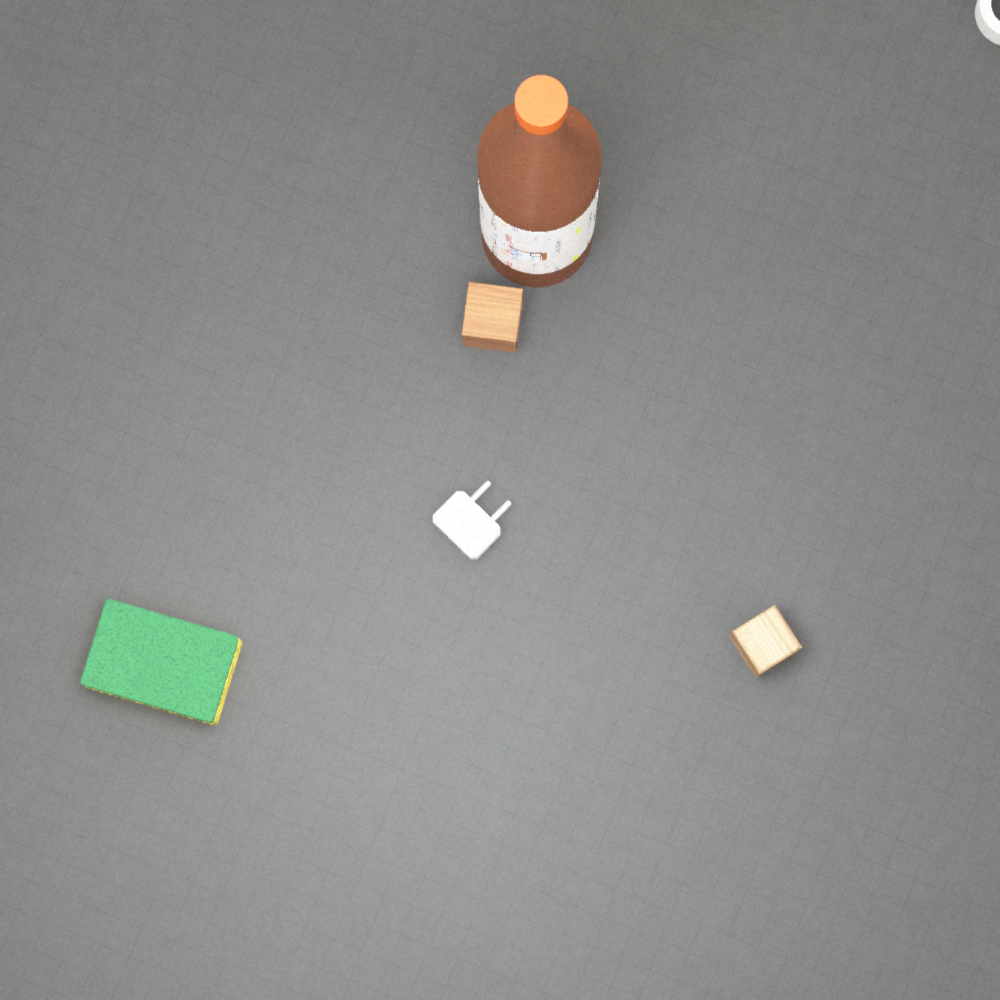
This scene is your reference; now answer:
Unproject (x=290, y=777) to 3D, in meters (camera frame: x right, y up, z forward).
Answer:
(-0.138, -0.183, 1.742)

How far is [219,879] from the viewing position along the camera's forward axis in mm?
1732

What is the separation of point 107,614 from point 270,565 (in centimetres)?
11.3

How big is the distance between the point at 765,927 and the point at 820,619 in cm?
20.6

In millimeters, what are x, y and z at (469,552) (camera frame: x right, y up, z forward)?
(-20, -35, 1745)

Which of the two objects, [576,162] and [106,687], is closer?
[576,162]

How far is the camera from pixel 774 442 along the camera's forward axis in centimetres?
177.3

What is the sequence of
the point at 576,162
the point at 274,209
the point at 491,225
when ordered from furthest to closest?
the point at 274,209
the point at 491,225
the point at 576,162

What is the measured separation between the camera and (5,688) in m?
1.752

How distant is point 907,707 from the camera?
1746 millimetres

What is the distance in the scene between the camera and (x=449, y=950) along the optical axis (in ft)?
5.658

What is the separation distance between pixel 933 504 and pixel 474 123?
405mm

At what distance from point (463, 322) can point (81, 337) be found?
26.1cm

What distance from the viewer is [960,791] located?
1738 millimetres

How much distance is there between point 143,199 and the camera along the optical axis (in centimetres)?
180.1

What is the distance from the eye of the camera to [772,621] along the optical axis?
172.2cm

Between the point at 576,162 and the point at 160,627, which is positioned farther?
the point at 160,627
